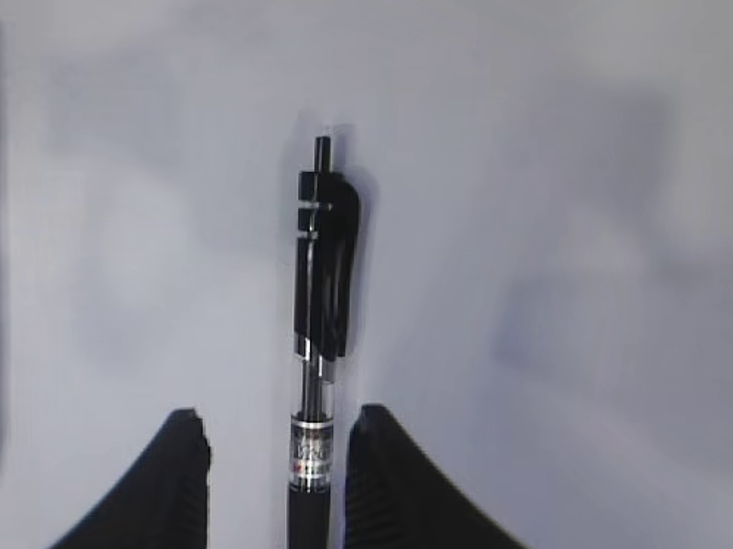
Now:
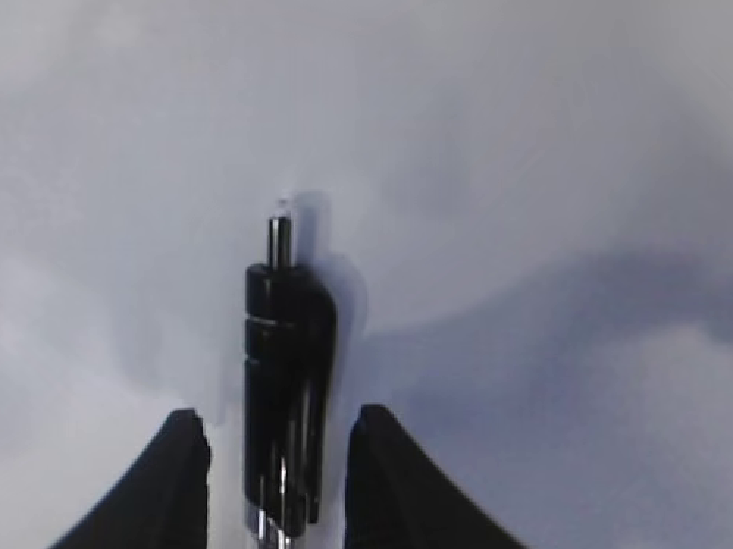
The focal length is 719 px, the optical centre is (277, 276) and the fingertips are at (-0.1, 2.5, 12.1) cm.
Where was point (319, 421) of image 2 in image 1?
[347, 279]
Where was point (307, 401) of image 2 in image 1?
[339, 261]
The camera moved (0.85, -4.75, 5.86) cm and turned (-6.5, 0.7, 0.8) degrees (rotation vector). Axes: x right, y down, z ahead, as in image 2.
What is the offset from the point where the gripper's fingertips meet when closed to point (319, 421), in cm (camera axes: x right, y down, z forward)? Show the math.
Same point in image 1: (347, 279)
Lens distortion: small
Corrected for the turn = (347, 279) rotated by (6.5, -0.7, -0.8) degrees = (338, 196)
Parallax in y = 196 - 421 = -225 px
Pixels from centre = 196 - 276 = -80 px
Depth = (focal length · move down - pixels from centre · move ahead) / parallax = (719 · (-4.75) - (-80) · 5.86) / (-225) = (-3415.25 - (-468.8)) / (-225) = -2946.45 / (-225) = 13.1 cm
Right of the camera = (x - centre x) · depth / focal length = (319 - 277) · 13.1 / 719 = 0.8 cm
Down from the camera = (y - centre y) · depth / focal length = (421 - 276) · 13.1 / 719 = 2.6 cm
From the fingertips = (right, down, depth) - fingertips = (0.8, 2.6, 13.1) - (-0.1, 2.5, 12.1) = (0.9, 0.1, 1.0) cm
If I closed now, would that point be between the fingertips? maybe
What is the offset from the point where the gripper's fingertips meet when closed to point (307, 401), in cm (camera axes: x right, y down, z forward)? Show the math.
Same point in image 1: (339, 261)
Lens distortion: small
Corrected for the turn = (339, 261) rotated by (6.5, -0.7, -0.8) degrees = (330, 178)
Parallax in y = 178 - 401 = -223 px
Pixels from centre = 178 - 276 = -98 px
Depth = (focal length · move down - pixels from centre · move ahead) / parallax = (719 · (-4.75) - (-98) · 5.86) / (-223) = (-3415.25 - (-574.28)) / (-223) = -2840.97 / (-223) = 12.7 cm
Right of the camera = (x - centre x) · depth / focal length = (307 - 277) · 12.7 / 719 = 0.5 cm
Down from the camera = (y - centre y) · depth / focal length = (401 - 276) · 12.7 / 719 = 2.2 cm
From the fingertips = (right, down, depth) - fingertips = (0.5, 2.2, 12.7) - (-0.1, 2.5, 12.1) = (0.6, -0.3, 0.6) cm
If I closed now, would that point be between the fingertips? maybe
